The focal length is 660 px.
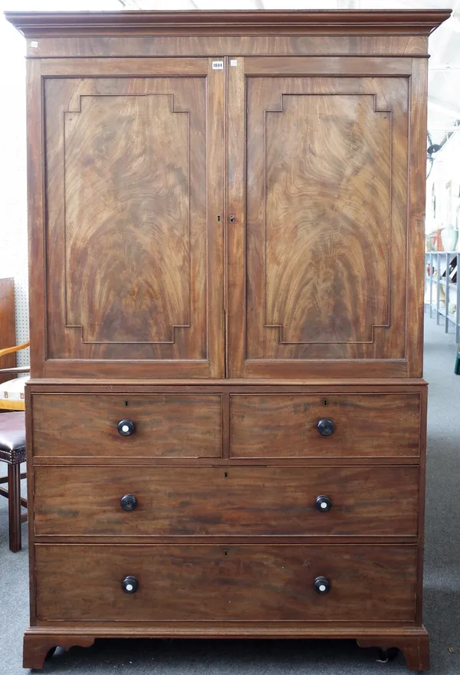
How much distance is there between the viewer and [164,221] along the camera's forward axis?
2061 millimetres

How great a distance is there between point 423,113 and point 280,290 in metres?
0.69

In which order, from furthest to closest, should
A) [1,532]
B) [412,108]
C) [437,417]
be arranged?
1. [437,417]
2. [1,532]
3. [412,108]

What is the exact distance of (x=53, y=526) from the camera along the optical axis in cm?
211

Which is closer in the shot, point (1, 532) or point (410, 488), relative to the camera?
point (410, 488)

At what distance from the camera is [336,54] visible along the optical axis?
6.53 feet

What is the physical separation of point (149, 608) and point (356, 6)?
5239mm

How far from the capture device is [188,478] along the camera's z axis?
6.91ft

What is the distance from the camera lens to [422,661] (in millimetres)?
2115

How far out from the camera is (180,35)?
1.99 m

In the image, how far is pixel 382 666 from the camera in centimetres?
216

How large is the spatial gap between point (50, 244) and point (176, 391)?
0.61 metres

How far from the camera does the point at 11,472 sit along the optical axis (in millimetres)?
2984

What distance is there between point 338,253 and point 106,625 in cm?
141

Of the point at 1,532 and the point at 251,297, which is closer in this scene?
the point at 251,297

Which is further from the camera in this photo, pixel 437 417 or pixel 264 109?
pixel 437 417

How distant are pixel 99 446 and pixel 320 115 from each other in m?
1.25

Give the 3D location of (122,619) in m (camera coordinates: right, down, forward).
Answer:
(-0.35, 0.92, 2.14)

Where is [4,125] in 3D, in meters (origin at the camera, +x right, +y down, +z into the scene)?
(-1.60, -1.51, 4.66)

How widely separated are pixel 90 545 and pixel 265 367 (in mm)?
805

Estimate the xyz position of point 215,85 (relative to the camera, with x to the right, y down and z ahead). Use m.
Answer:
(-0.04, -0.77, 2.00)

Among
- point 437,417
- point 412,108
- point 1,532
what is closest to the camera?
point 412,108

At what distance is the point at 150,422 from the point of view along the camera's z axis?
2.09 m
